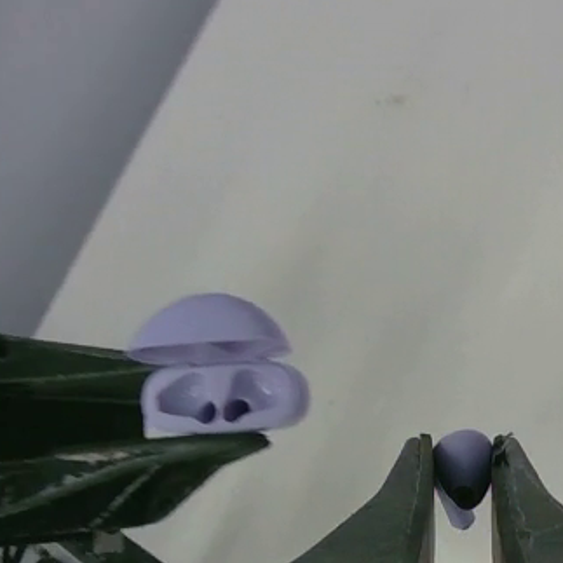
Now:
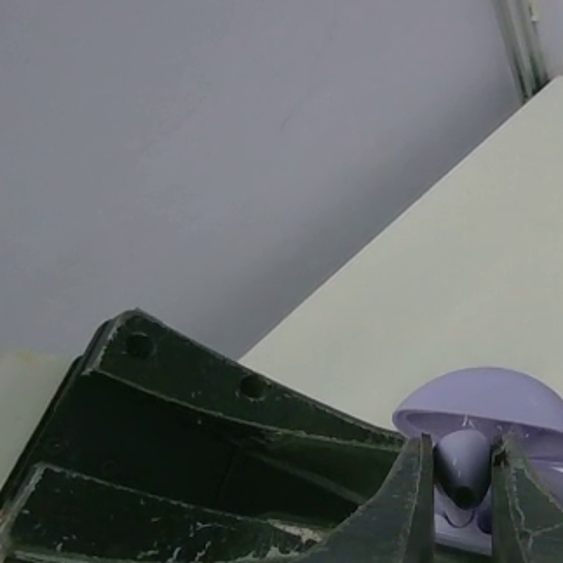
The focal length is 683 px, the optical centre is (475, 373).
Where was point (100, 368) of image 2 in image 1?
moved
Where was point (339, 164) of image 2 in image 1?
[90, 22]
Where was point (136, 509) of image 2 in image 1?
moved
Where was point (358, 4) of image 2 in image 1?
out of view
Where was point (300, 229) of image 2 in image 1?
[78, 110]
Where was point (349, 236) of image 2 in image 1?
[139, 102]
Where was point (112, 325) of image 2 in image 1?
moved
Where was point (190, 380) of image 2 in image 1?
moved
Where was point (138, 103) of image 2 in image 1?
out of view
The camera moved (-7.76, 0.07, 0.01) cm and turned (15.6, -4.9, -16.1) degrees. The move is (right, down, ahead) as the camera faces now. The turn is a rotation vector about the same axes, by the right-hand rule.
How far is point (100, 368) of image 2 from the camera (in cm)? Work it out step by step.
In image 1: it moved, so can't triangulate
Estimated depth ≈ 17.8 cm
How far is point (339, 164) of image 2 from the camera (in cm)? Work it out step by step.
In image 1: (90, 22)
Lens distortion: too large to triangulate
Estimated depth ≈ 75.6 cm
